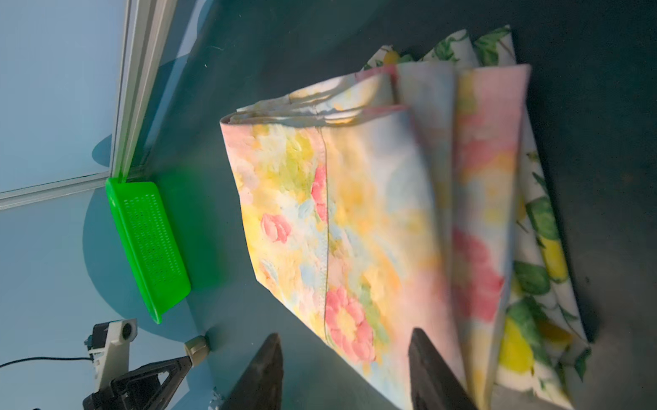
Need depth of pixel column 454, row 311 from the camera.
(A) 5.3 in
(B) 2.6 in
(A) 5.3 in

Tell me how far into the scene pixel column 616, row 112 sits, measured from the camera.
(A) 4.2 in
(B) 8.3 in
(A) 4.2 in

Less than 20 in from the camera: is that where pixel column 312, row 404 is?
(A) Yes
(B) No
(A) Yes

